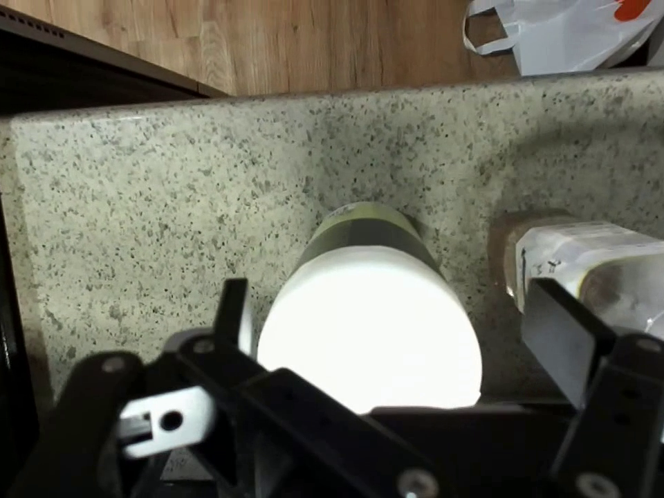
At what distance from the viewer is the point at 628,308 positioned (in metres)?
0.222

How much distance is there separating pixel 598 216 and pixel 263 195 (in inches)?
9.73

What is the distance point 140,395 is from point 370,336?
0.344 ft

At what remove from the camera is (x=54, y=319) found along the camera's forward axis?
0.421 metres

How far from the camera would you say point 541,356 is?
0.511 ft

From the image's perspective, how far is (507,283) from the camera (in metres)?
0.341

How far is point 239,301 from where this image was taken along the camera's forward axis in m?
0.138

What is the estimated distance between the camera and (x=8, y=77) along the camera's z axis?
0.423 m

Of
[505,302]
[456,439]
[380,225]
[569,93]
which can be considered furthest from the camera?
[505,302]

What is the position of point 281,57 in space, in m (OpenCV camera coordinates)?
(-0.120, -0.449, 1.180)

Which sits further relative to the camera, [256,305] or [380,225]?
[256,305]

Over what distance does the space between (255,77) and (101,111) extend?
856 millimetres

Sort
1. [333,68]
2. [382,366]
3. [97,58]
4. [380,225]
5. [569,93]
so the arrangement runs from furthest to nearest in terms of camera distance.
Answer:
[333,68]
[97,58]
[569,93]
[380,225]
[382,366]

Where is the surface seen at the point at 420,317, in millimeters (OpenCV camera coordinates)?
(33, 25, 190)

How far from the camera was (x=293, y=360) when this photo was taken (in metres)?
0.199

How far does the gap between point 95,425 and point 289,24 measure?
1.210m

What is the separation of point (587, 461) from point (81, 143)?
1.349ft

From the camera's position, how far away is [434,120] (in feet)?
1.237

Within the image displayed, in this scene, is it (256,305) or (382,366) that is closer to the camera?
(382,366)

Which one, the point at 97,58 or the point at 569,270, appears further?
the point at 97,58

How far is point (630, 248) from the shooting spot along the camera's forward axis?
9.11 inches

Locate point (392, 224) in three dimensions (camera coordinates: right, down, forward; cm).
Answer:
(3.3, -1.4, 28.3)

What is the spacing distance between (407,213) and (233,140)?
0.473ft
